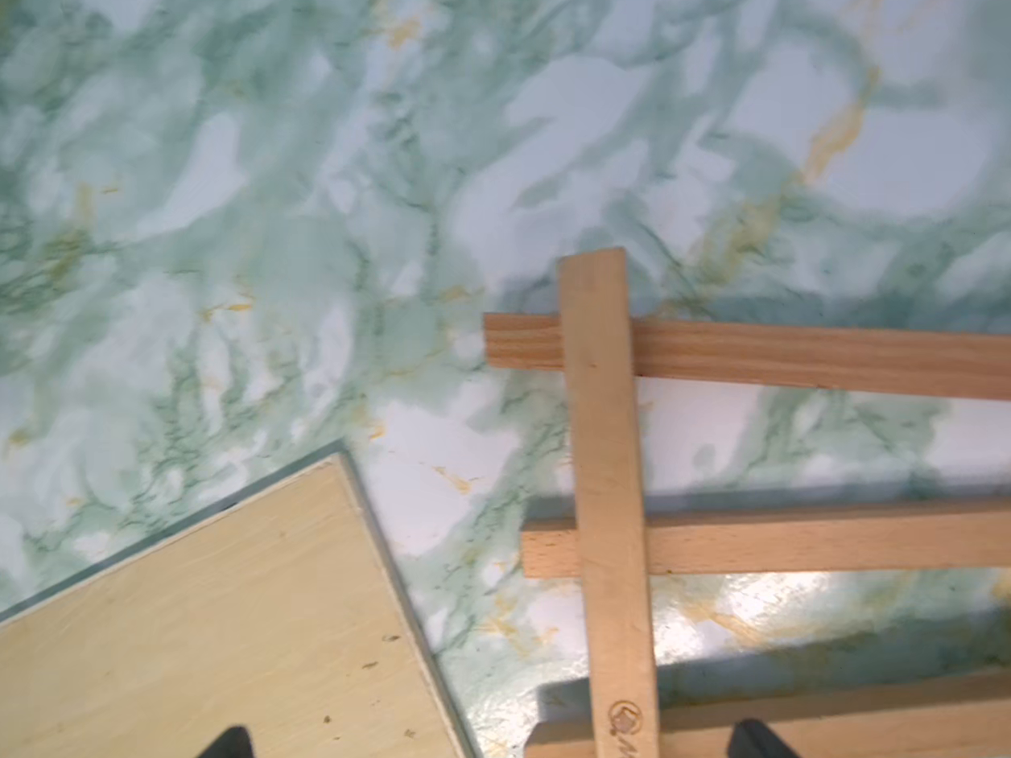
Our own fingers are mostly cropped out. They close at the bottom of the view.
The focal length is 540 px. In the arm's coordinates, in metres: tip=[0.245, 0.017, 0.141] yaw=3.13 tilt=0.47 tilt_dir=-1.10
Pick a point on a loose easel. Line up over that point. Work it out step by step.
Loose easel: pixel (619, 559)
Where the gripper would land: (547, 574)
Error right in the image ≈ 0.025 m
Error up in the image ≈ 0.014 m
Image right, in the arm's axes = (cos(yaw), sin(yaw)) = (cos(3.13), sin(3.13)) = (-1.000, 0.012)
Image up, in the arm's axes = (-sin(yaw), cos(yaw)) = (-0.012, -1.000)
Move = error right · image right + error up · image up = 0.025 · (-1.000, 0.012) + 0.014 · (-0.012, -1.000) = (-0.025, -0.014) m
Target = tip + move = (0.245, 0.017) + (-0.025, -0.014) = (0.220, 0.003) m
Distance to move = √((-0.025)² + (-0.014)²) = 0.029 m
Lined up before the move (within 0.02 m)? 0.029 ≥ 0.02, so no
